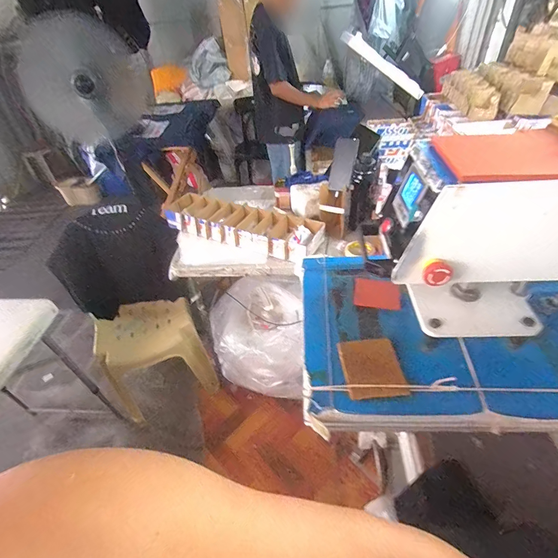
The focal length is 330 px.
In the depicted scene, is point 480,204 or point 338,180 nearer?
point 480,204

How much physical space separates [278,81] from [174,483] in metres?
2.02

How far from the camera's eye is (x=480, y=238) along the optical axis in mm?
440

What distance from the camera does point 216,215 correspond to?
1.31 m

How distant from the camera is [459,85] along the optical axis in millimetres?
1200

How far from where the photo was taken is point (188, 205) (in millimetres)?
1388

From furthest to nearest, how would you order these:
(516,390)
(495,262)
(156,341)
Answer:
(156,341)
(516,390)
(495,262)

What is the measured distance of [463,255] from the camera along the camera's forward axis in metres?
0.46

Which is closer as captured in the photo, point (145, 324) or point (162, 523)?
point (162, 523)

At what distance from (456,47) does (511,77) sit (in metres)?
1.10

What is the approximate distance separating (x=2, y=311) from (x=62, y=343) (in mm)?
1153

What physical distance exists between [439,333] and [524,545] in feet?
1.01

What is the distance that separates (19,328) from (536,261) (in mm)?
1320

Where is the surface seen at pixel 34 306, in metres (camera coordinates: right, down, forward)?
(-0.807, 0.090, 1.081)

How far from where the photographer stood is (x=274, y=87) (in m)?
1.83

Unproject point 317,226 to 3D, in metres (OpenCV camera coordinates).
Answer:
(0.137, -0.188, 1.169)

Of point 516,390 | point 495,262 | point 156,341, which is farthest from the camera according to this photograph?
point 156,341

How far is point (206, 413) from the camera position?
5.331 ft

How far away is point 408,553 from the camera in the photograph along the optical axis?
0.26 m

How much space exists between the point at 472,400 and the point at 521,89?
1.06 meters

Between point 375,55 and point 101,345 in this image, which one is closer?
point 101,345

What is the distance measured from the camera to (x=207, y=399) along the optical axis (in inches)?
65.82

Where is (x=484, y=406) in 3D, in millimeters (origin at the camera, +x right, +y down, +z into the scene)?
(326, 202, 519)
